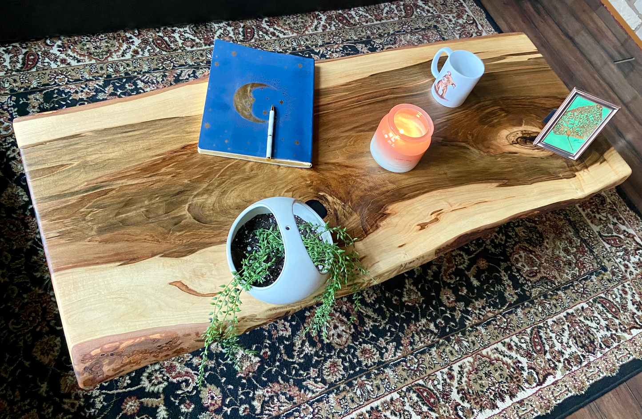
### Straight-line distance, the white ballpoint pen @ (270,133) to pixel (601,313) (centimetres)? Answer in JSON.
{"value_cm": 90.1}

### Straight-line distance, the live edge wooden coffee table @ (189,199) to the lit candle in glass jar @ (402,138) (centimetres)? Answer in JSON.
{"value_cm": 35.6}

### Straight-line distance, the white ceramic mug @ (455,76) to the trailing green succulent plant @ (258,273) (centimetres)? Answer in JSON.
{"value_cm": 51.1}

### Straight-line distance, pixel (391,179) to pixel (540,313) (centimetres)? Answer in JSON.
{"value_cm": 56.8}

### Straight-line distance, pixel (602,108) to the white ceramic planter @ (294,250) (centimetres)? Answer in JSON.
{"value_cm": 63.5}

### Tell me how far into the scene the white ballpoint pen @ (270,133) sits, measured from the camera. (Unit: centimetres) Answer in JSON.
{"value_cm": 88.2}

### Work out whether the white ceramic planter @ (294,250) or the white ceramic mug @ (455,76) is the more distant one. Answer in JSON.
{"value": "white ceramic mug"}

